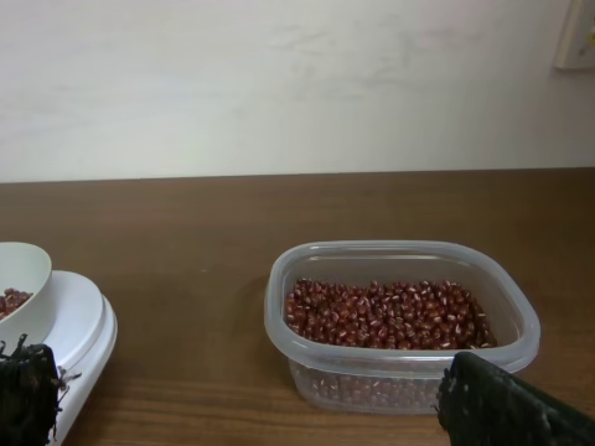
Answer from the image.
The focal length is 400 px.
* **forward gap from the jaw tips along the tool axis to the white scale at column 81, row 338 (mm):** 160
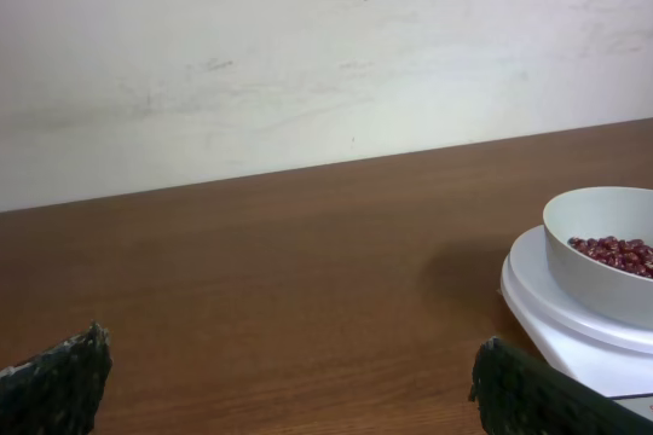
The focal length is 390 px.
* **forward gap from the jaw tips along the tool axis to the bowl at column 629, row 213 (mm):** 205
